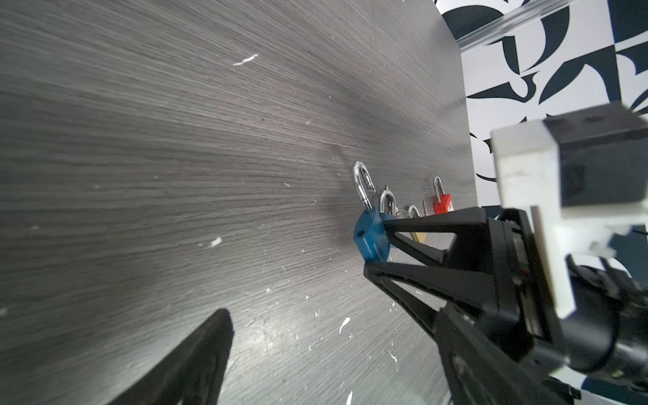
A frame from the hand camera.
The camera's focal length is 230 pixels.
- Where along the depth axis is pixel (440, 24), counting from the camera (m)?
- 0.545 meters
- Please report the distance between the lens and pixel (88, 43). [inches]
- 4.0 inches
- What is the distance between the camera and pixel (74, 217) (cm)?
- 9.4 centimeters
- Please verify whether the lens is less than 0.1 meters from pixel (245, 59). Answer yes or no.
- No
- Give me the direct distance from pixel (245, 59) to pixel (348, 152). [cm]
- 11.7 centimeters
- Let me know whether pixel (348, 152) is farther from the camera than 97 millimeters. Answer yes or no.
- Yes
